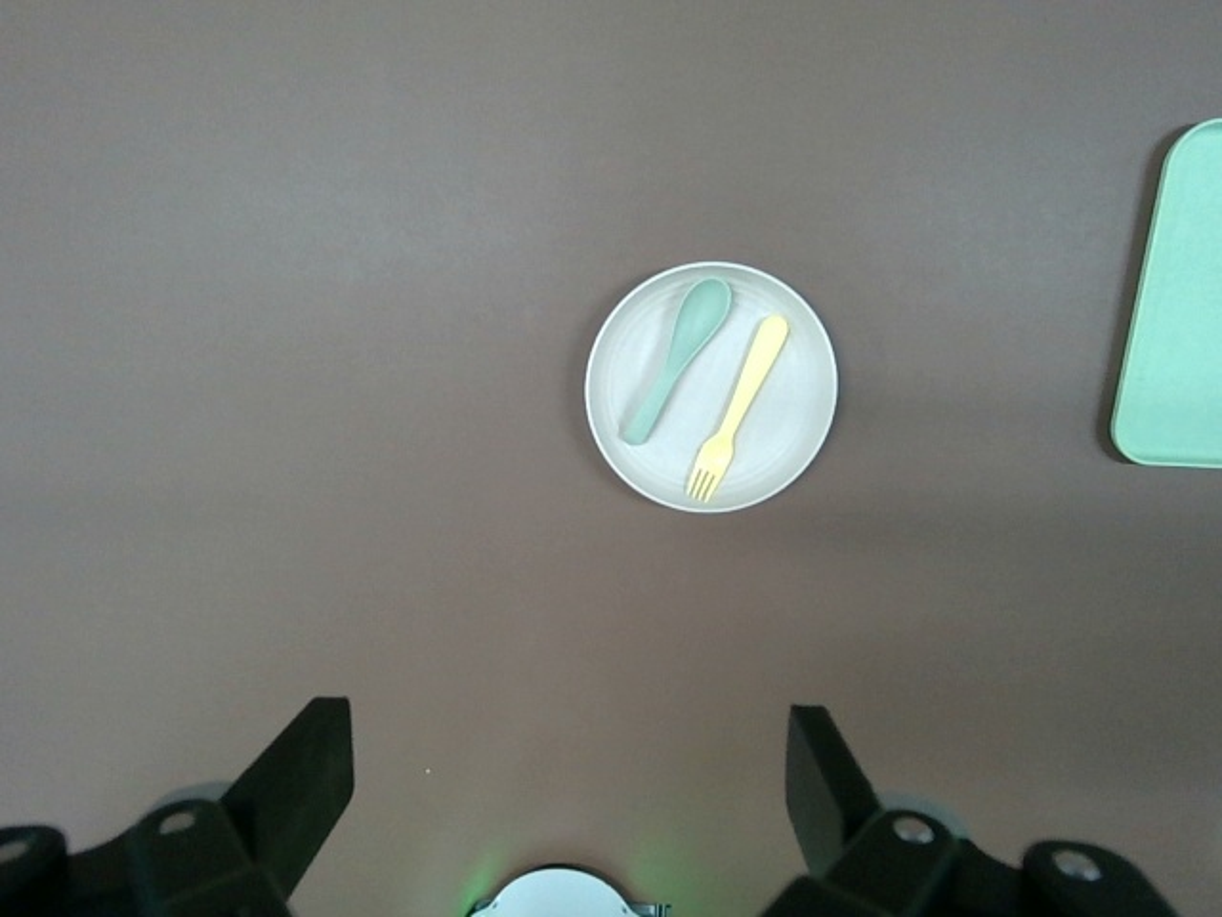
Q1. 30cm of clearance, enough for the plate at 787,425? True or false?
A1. True.

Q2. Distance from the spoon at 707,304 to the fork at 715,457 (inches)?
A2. 4.9in.

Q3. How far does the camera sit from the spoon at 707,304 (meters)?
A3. 0.580m.

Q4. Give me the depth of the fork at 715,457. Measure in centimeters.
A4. 61.3cm.

